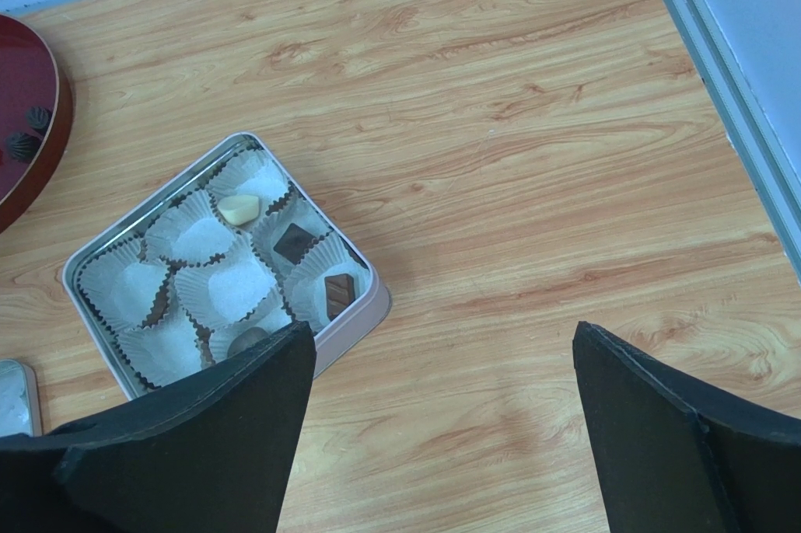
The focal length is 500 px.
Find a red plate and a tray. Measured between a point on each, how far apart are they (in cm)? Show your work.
Red plate: pixel (5, 64), depth ≈ 52.6 cm
Tray: pixel (179, 276), depth ≈ 38.6 cm
Offset across the image ≈ 34.3 cm
Depth offset = 52.6 - 38.6 = 14.0 cm
Straight-line distance = sqrt(offset across the image^2 + depth offset^2) = sqrt(34.3^2 + 14.0^2) = 37.0 cm
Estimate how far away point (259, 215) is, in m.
0.40
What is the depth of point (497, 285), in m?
0.39
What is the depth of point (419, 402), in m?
0.37
